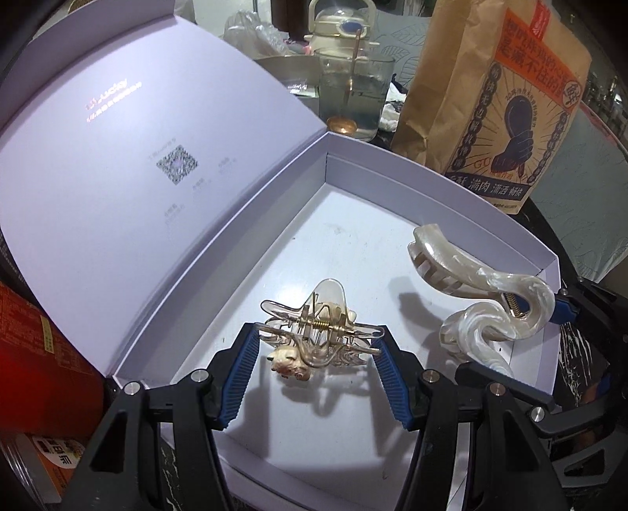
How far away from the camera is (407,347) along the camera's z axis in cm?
14.6

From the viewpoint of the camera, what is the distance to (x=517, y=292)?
0.092 metres

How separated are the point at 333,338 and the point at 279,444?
0.083 m

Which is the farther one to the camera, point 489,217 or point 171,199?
point 489,217

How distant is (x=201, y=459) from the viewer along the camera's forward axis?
4.0 centimetres

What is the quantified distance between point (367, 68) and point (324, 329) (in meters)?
0.294

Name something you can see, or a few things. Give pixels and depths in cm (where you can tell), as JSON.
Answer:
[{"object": "box", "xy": [451, 197], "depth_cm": 15.6}, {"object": "clear clip", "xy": [314, 334]}]

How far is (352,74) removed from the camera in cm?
21.6

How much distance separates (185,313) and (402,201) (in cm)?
17.8

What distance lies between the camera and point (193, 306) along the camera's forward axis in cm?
12.5

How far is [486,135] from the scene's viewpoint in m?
0.129

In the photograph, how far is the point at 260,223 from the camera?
0.505ft

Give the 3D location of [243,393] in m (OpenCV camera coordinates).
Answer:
(-0.028, 0.051, 0.084)

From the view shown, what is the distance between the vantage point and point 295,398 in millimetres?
131

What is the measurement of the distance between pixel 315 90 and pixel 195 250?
0.195 metres

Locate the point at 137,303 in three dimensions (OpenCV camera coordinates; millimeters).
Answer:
(-86, 18, 94)

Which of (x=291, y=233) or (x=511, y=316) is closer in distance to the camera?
(x=511, y=316)
